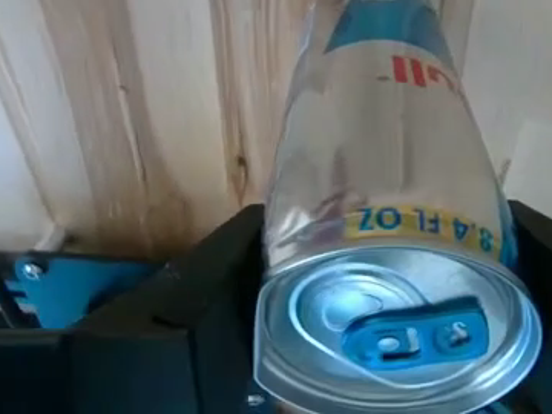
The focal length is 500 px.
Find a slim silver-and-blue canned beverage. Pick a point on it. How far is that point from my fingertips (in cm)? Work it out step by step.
Where the fingertips would meet: at (383, 229), depth ≈ 11.0 cm
Slim silver-and-blue canned beverage: at (400, 330), depth ≈ 7.9 cm
Ahead = object depth - fingertip depth = 7.9 - 11.0 = -3.1 cm
Right of the fingertips ≈ 0.0 cm
Down from the fingertips ≈ 1.1 cm
Distance = √(ahead² + right² + down²) = √((-3.1)² + 0.0² + 1.1²) = 3.3 cm
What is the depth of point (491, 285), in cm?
7.8
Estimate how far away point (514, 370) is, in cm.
8.5
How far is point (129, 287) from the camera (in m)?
0.252
